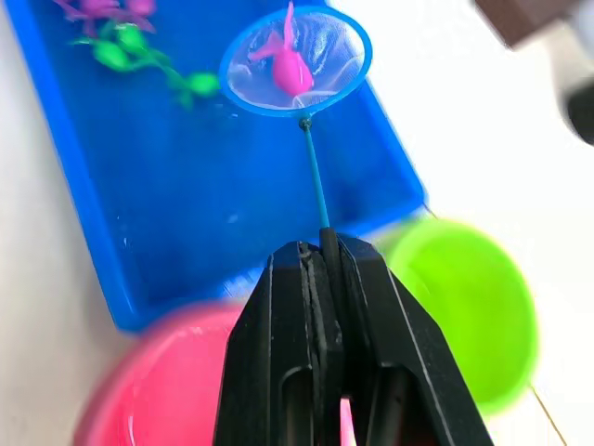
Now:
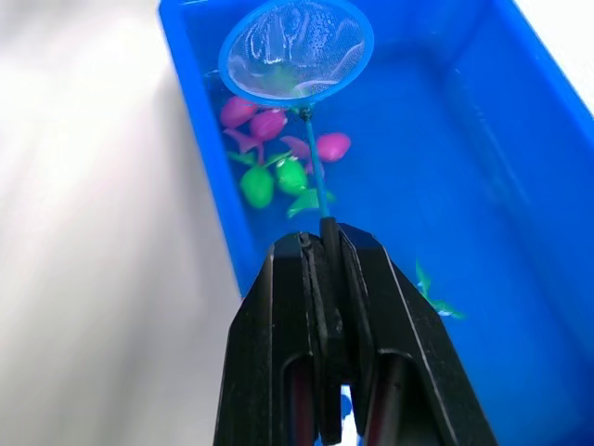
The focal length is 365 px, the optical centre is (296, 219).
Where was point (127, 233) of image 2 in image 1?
out of view
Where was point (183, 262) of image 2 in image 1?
[21, 87]
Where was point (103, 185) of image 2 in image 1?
out of view
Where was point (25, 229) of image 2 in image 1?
out of view
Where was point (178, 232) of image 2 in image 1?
[13, 62]
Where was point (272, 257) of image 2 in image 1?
on the gripper
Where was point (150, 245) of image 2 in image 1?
out of view
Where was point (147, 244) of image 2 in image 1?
out of view
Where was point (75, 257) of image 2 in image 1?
out of view
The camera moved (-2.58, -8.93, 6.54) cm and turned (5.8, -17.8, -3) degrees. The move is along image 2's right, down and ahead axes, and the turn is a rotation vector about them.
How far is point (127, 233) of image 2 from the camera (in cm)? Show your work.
Match in image 1: out of view, so can't triangulate
Depth by eye ≈ 21.6 cm
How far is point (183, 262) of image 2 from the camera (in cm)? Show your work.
Match in image 1: (21, 87)
Lens distortion: small
With the camera's turn undone = (21, 87) rotated by (-5.8, 17.8, 3) degrees = (179, 135)
Parallax in y = 135 − 262 = -127 px
Pixels from centre = 135 − 219 = -84 px
Depth = (focal length × move down − pixels from centre × move ahead) / parallax = (365 × (-8.93) − (-84) × 6.54) / (-127) = (-3259.45 − (-549.36)) / (-127) = -2710.09 / (-127) = 21.3 cm
